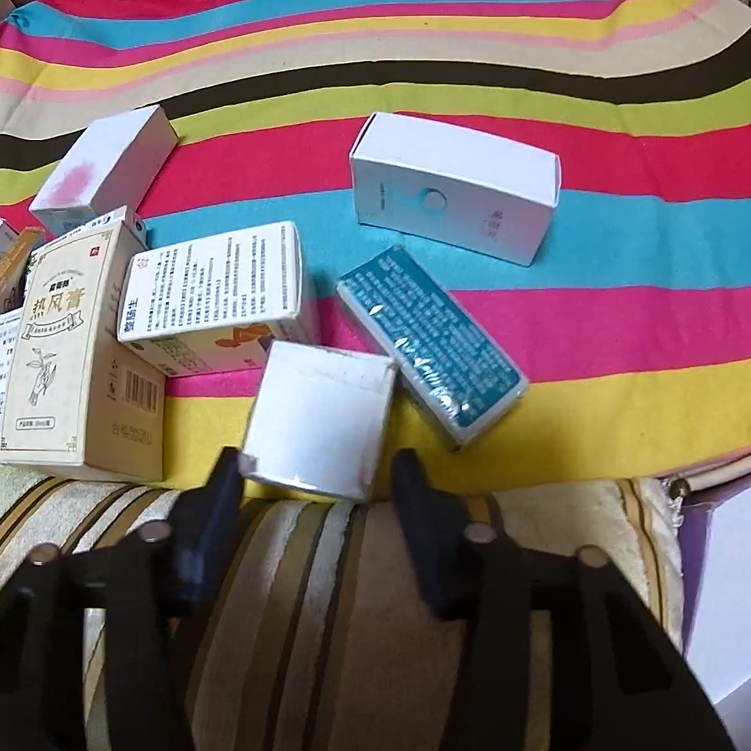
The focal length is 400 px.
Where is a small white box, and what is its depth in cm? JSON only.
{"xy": [320, 419], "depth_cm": 11.0}
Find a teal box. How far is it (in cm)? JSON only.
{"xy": [433, 345], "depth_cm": 12.1}
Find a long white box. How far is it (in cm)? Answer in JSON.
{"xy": [455, 188], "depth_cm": 13.4}
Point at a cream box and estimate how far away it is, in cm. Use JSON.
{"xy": [76, 352], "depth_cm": 11.5}
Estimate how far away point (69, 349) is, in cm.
11.6
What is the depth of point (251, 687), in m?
0.07
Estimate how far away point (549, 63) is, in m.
0.22
